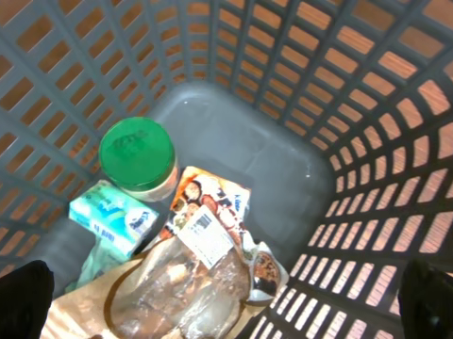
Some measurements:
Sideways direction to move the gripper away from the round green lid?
right
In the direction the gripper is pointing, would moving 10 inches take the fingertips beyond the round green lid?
yep
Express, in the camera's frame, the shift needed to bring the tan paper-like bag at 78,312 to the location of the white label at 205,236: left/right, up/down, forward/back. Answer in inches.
right 4.3 / up 2.3 / forward 1.2
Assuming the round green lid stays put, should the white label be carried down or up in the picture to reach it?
up
